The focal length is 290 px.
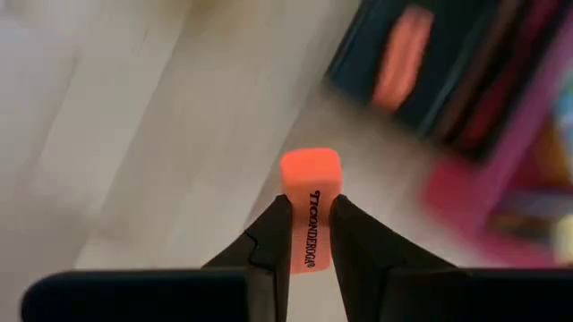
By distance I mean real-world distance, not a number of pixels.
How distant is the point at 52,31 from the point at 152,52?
0.057m

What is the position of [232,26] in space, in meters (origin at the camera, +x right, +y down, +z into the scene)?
(-0.033, -0.085, 0.184)

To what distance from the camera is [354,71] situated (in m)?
0.195

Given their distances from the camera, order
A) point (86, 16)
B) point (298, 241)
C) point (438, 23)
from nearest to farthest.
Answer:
point (298, 241) < point (86, 16) < point (438, 23)

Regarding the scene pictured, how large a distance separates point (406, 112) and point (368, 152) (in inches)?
1.52

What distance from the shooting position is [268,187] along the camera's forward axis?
20.4 centimetres

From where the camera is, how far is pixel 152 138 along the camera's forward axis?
0.188 m

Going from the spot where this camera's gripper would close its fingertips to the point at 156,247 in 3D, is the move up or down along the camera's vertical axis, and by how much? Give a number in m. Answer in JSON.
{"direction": "down", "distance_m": 0.042}

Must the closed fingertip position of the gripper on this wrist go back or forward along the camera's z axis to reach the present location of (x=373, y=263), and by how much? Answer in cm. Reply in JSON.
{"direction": "back", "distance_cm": 4.5}

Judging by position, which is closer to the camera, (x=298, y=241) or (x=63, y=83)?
(x=298, y=241)

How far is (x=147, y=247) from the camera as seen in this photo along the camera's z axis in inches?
7.89

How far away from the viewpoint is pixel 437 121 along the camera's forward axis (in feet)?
0.683

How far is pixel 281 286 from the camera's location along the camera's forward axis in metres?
0.071

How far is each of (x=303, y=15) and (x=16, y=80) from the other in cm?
17.9

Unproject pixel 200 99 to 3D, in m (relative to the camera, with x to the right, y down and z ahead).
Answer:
(-0.055, -0.039, 0.188)

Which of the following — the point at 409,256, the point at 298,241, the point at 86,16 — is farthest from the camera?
the point at 86,16

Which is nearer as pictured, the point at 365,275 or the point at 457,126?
the point at 365,275

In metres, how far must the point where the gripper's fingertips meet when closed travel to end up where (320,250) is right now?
0.016

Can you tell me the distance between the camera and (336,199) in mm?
100

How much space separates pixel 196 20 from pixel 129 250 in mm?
160

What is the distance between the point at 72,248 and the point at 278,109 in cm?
16.8

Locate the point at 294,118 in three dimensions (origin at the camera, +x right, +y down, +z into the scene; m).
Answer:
(0.006, -0.028, 0.199)

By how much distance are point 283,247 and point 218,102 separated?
14.0cm

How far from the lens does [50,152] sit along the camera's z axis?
0.182 m

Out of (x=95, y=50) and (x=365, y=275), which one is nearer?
(x=365, y=275)

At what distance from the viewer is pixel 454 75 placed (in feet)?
0.664

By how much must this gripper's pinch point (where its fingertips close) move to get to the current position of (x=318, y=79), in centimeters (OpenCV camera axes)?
(1.2, -7.3, 8.7)
